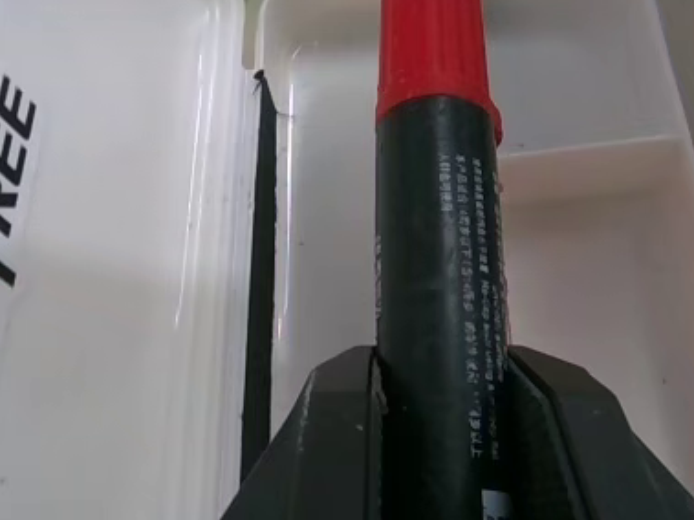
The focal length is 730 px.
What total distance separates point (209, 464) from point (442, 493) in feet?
0.21

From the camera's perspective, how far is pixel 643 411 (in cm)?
12.5

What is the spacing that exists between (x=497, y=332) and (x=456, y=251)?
0.01 meters

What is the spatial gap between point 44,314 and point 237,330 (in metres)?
0.04

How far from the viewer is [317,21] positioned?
0.19 meters

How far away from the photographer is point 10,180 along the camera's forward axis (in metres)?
0.12

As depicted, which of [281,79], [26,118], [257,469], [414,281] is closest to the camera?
[257,469]

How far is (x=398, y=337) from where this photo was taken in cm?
9.2

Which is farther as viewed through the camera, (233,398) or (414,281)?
(233,398)

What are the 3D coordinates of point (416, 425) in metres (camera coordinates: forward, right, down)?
(0.084, 0.008, 0.020)

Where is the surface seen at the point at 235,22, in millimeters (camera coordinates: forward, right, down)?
(193, -29, -61)

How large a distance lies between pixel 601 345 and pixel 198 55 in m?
0.12

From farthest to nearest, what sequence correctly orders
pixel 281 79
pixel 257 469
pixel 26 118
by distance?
pixel 281 79
pixel 26 118
pixel 257 469

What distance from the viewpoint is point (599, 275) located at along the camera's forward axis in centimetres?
13.8

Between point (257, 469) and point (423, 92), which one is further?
point (423, 92)

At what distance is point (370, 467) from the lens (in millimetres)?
66

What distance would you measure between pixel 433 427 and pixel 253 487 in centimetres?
2.5

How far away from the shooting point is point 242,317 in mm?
144

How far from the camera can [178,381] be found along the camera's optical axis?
13.6 centimetres

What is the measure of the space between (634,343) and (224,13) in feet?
0.44

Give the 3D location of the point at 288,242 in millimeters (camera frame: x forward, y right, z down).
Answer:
(151, -12, -3)

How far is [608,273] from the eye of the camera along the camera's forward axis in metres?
0.14

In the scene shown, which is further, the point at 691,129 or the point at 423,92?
the point at 691,129
